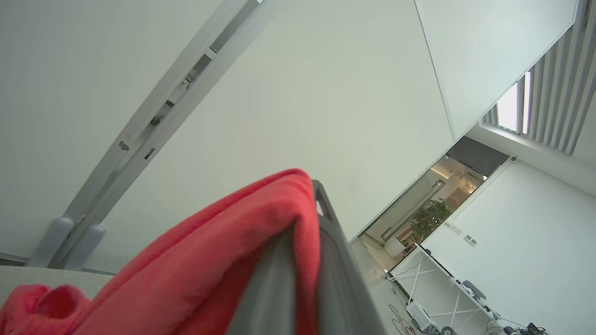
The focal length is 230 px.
Query: Which is closest to the camera between the spot at [504, 173] and the spot at [173, 212]?
A: the spot at [504, 173] B: the spot at [173, 212]
Result: B
Query: Can you see whether the spot at [177, 160] or the spot at [492, 150] is farther from the camera?
A: the spot at [492, 150] B: the spot at [177, 160]
Result: A
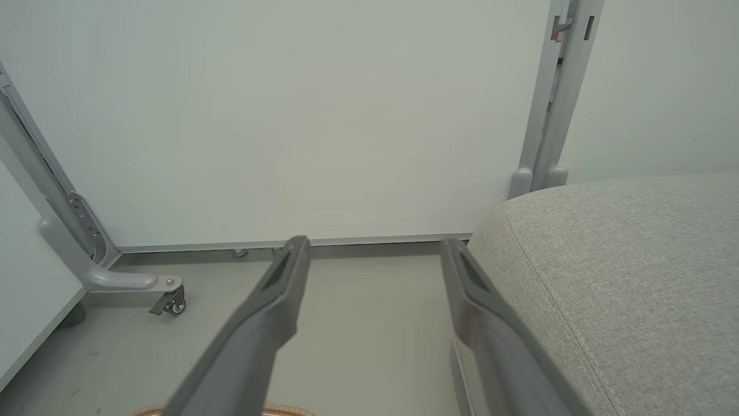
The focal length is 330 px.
Query: Which is closest to the camera between the spot at [143, 234] and the spot at [430, 25]?
A: the spot at [143, 234] B: the spot at [430, 25]
Result: B
Query: Can you see whether the spot at [539, 18] or the spot at [639, 173] is farther from the camera?
A: the spot at [539, 18] B: the spot at [639, 173]
Result: B
